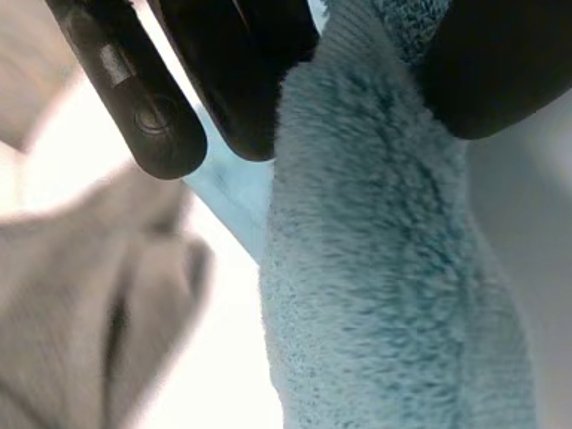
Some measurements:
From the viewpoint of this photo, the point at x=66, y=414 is 30.8 centimetres away.
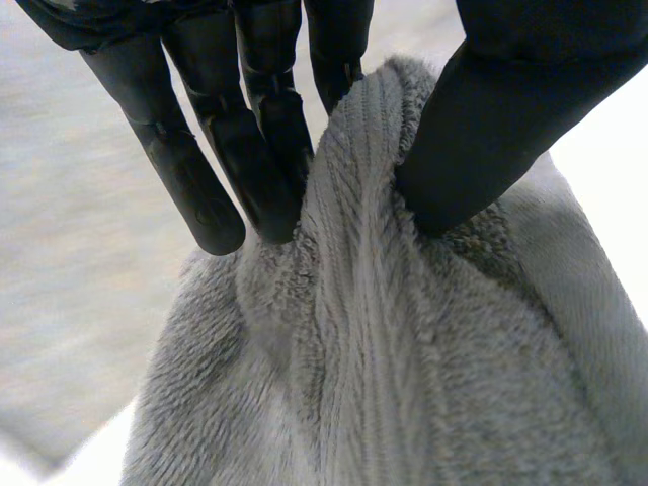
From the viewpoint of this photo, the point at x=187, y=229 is 57.4 centimetres away.
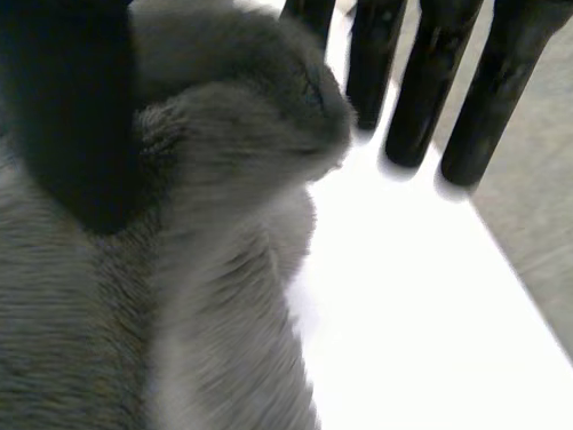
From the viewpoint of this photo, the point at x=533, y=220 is 60.2 centimetres away.
